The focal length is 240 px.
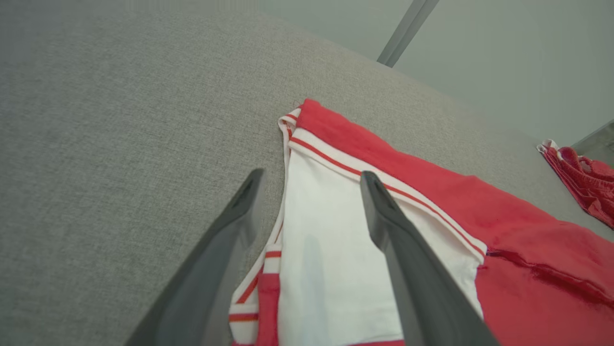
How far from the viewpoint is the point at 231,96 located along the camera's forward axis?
0.193 m

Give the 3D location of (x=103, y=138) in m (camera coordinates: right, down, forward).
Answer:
(-0.122, -0.016, 0.138)

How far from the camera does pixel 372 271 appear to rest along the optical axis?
14.4 centimetres

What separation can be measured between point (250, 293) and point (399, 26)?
0.718 m

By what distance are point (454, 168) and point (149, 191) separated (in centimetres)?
27.3

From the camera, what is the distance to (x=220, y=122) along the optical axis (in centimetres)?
17.4

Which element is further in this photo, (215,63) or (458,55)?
(458,55)

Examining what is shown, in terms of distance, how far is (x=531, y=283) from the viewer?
0.194 metres

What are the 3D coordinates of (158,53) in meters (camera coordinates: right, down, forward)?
(-0.125, -0.094, 0.195)

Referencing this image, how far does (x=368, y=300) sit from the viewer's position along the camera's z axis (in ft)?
0.434

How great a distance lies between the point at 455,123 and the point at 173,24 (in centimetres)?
36.2

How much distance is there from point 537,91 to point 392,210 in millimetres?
1038

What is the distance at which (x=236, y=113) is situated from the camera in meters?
0.184

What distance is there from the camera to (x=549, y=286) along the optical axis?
0.201 metres

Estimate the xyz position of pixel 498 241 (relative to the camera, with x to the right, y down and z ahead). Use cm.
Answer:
(16.3, 6.6, 19.3)

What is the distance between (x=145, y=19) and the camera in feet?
0.715

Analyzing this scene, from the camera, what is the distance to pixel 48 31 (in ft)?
0.559

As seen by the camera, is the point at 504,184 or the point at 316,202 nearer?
the point at 316,202

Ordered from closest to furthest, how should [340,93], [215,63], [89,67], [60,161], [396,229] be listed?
[396,229] < [60,161] < [89,67] < [215,63] < [340,93]

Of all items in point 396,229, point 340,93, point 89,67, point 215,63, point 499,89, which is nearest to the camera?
point 396,229

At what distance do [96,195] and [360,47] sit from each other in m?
0.694

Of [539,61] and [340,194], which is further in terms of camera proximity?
[539,61]

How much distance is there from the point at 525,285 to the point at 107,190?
0.313 meters
